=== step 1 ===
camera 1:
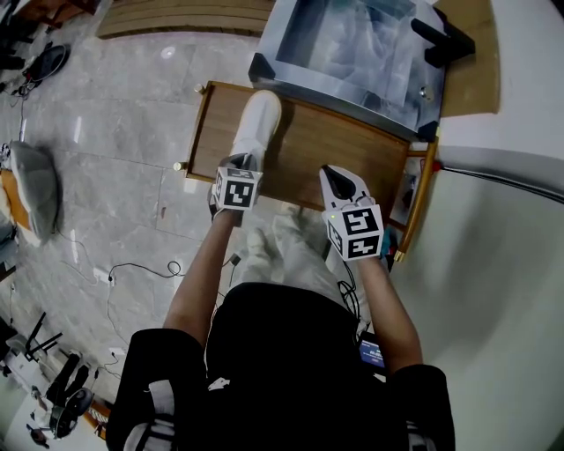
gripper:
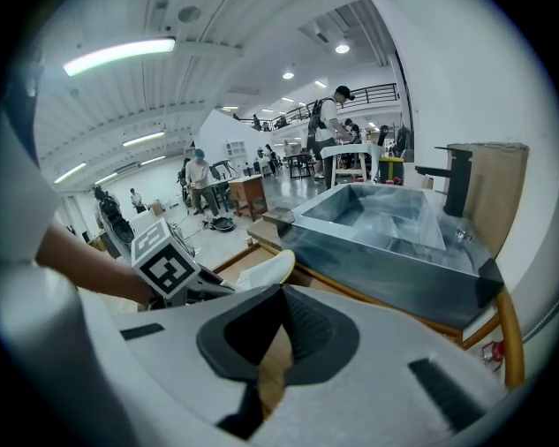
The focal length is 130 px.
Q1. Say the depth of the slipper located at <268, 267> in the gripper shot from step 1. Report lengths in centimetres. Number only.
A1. 33.8

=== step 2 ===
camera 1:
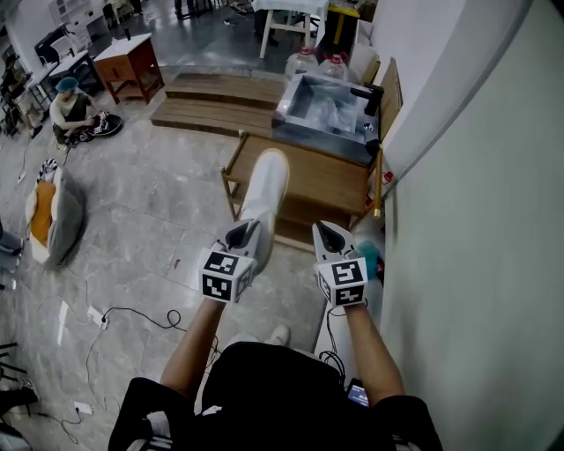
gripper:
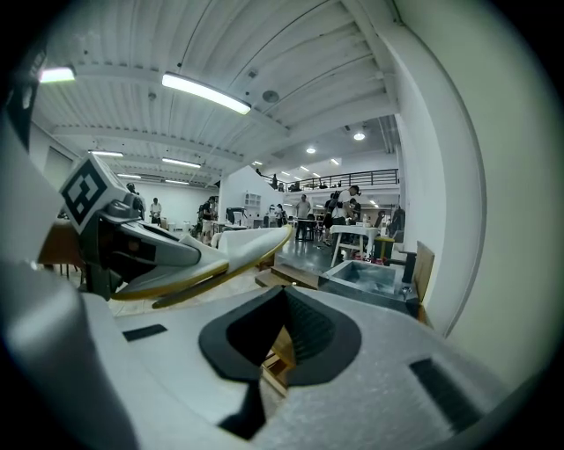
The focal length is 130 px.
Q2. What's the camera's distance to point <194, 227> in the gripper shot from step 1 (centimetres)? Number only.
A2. 274.7

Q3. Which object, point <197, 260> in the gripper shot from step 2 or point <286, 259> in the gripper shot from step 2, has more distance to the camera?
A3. point <286, 259> in the gripper shot from step 2

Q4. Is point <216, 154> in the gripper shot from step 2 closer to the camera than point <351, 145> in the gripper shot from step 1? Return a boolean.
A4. false

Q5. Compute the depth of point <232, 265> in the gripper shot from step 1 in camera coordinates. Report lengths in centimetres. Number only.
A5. 43.7

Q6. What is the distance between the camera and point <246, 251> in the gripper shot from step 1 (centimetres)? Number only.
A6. 48.5

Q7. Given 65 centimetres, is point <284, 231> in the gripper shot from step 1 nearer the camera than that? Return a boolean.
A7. true

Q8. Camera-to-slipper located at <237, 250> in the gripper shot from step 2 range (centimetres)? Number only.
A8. 19.3

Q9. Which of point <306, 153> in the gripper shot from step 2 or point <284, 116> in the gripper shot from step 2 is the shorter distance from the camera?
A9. point <284, 116> in the gripper shot from step 2

